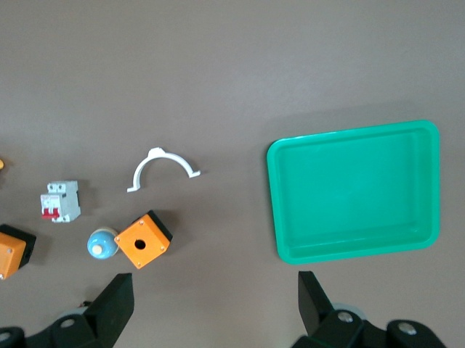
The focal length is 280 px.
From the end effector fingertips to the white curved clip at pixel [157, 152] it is 42.8cm.
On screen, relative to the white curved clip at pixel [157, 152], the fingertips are lower.
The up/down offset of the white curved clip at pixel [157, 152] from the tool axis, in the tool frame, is 5.8cm up.
